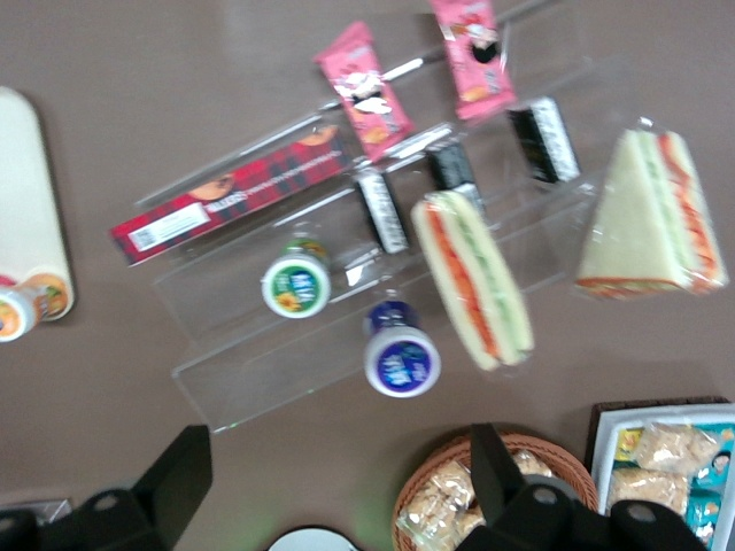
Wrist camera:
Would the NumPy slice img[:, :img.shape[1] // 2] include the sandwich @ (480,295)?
no
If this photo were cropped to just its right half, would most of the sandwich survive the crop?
yes
